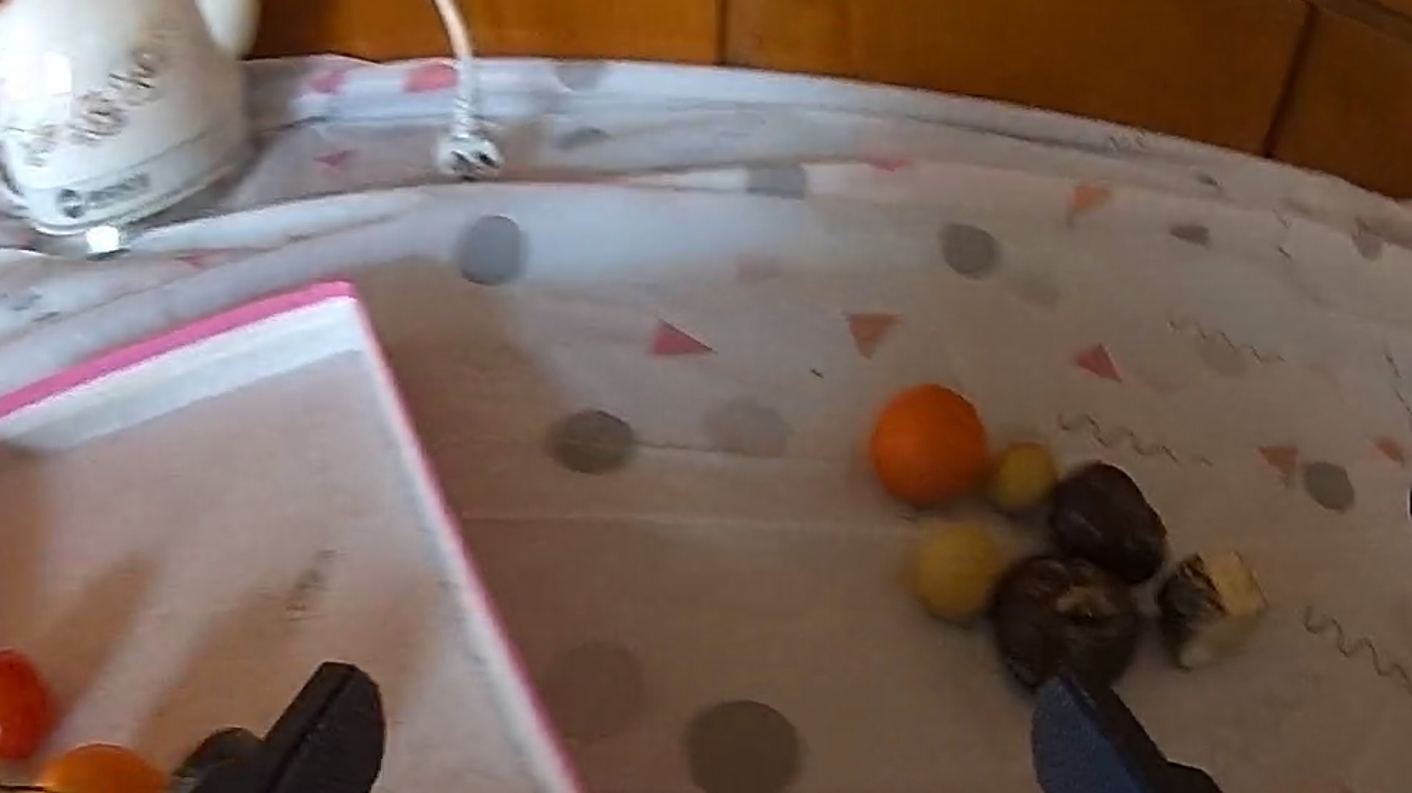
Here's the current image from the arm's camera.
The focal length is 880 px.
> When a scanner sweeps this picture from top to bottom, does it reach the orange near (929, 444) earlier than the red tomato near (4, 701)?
yes
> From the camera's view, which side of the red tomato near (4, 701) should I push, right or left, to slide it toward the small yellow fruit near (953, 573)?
left
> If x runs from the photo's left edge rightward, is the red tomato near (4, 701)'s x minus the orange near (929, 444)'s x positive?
no
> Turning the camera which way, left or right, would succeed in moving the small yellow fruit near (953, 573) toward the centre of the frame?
right
